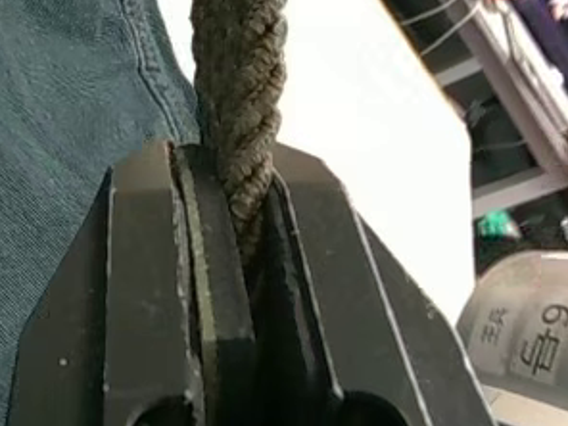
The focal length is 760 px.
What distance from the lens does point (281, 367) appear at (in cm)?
6.6

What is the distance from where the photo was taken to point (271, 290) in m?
0.069

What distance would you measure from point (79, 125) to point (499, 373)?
139 millimetres

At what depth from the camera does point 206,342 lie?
63mm

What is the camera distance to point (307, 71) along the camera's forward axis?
427mm

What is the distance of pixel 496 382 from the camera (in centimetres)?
18.2

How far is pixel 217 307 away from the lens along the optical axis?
0.213 ft

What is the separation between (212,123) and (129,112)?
186 mm

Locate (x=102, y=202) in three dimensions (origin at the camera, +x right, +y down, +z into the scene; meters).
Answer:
(-0.017, -0.001, 0.071)

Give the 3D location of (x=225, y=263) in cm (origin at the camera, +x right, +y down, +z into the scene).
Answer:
(-0.5, 0.5, 6.9)

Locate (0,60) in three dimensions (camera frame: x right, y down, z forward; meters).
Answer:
(-0.083, -0.044, 0.210)

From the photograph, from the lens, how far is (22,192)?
7.94 inches

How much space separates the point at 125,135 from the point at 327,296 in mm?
199

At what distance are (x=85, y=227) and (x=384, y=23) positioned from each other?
0.583 metres

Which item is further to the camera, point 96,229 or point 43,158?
point 43,158

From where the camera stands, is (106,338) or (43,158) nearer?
(106,338)

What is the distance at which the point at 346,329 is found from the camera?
0.207ft

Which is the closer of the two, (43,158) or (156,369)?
(156,369)

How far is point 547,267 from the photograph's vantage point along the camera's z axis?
18.9cm

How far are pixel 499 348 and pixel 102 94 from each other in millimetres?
144
